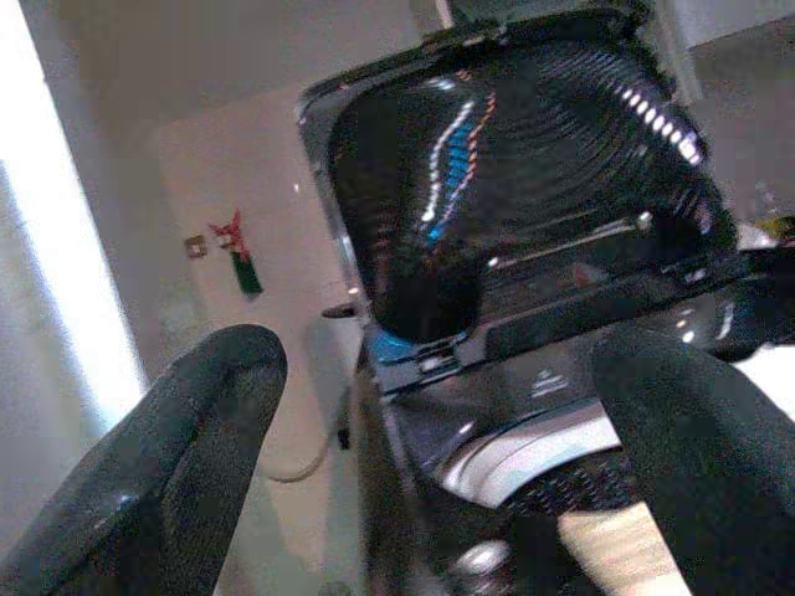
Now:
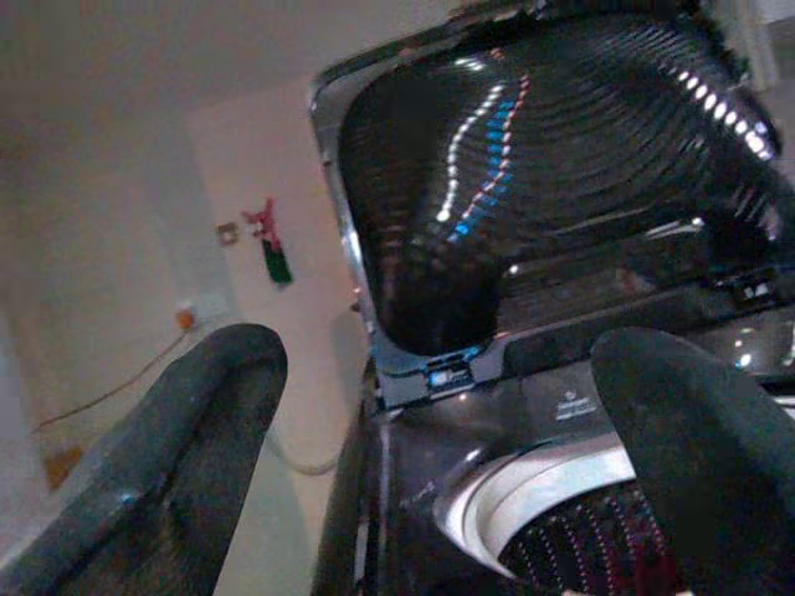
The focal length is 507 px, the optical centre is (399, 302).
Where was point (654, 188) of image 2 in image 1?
[607, 189]
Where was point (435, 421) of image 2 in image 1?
[429, 402]
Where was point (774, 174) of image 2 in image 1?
[703, 177]
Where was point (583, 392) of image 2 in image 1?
[556, 371]
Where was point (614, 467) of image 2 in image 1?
[584, 440]
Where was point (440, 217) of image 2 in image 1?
[425, 218]
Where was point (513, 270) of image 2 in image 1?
[491, 263]
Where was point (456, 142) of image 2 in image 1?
[437, 151]
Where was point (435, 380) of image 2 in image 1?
[426, 366]
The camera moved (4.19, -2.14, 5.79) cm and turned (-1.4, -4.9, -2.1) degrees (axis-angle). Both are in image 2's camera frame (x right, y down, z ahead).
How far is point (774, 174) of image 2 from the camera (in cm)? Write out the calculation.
Match in image 1: (703, 177)
Lens distortion: small
Corrected for the turn = (703, 177) rotated by (1.4, 4.9, 2.1) degrees = (773, 169)
Parallax in y = 169 − 174 = -5 px, too small to triangulate
Depth ≈ 51.8 cm
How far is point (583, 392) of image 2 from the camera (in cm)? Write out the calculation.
Match in image 1: (556, 371)
Lens distortion: small
Corrected for the turn = (556, 371) rotated by (1.4, 4.9, 2.1) degrees = (602, 367)
Parallax in y = 367 − 392 = -25 px
Pixels from centre = 367 − 302 = 65 px
Depth = (focal length × move down − pixels from centre × move ahead) ÷ parallax = (507 × (-2.14) − 65 × 5.79) ÷ (-25) = (-1084.98 − 376.35) ÷ (-25) = -1461.33 ÷ (-25) = 58.5 cm
